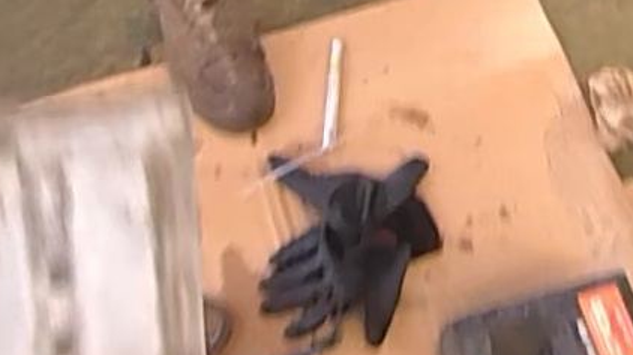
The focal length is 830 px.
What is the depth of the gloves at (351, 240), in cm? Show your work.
Endpoints: (368, 172), (368, 345)
Actual size ~ 19.5 cm
Apparent size = 345 - 172 = 173 px
Depth = focal length * actual size / apparent size = 830 * 19.5 / 173 = 93.6 cm
